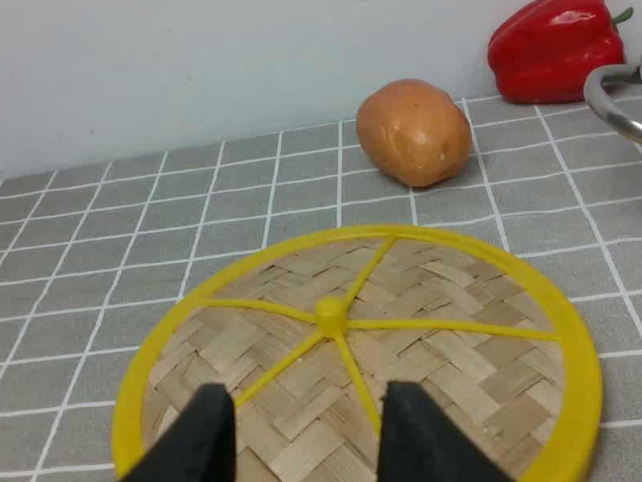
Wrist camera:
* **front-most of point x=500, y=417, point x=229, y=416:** point x=229, y=416
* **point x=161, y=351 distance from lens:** 36 cm
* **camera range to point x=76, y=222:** 52 cm
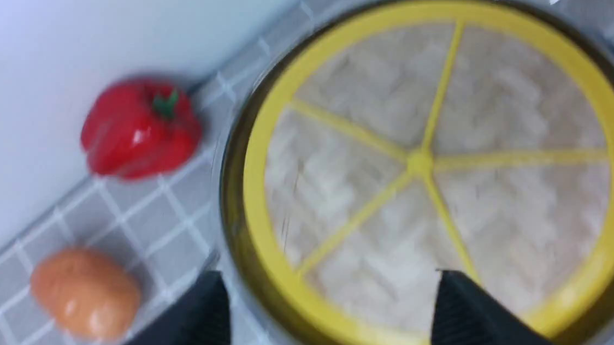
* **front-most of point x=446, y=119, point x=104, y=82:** point x=446, y=119
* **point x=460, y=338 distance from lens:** 10 cm
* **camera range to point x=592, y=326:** 24 cm
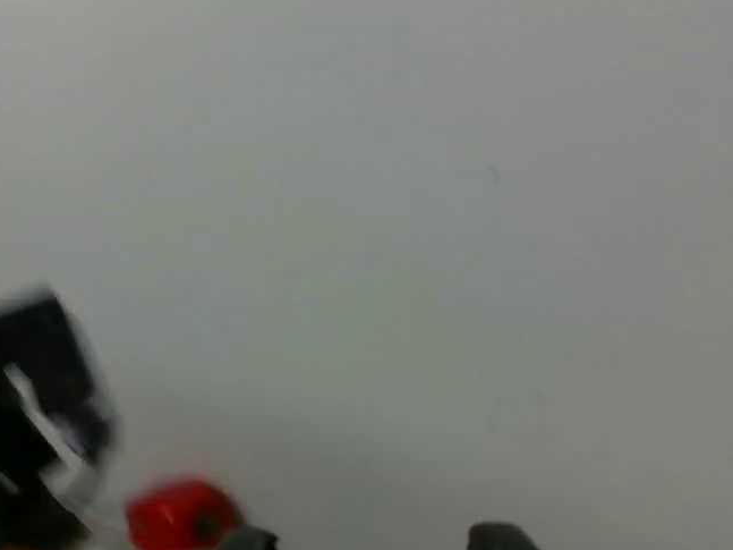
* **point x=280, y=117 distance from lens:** 64 cm
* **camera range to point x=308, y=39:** 61 cm
